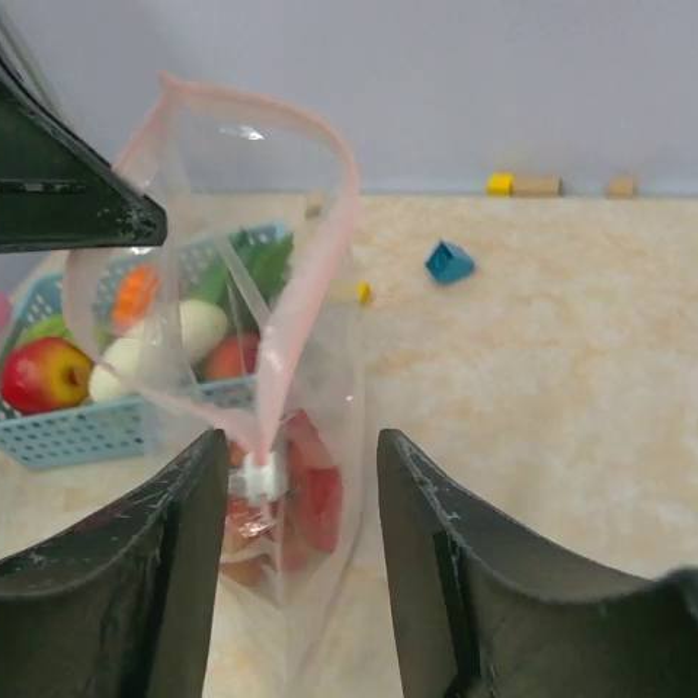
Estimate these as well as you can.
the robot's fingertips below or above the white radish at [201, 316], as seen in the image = below
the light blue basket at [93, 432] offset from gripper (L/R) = left 19.2 cm
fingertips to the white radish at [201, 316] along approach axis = 28.8 cm
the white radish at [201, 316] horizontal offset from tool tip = left 9.5 cm
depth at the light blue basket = 54.9 cm
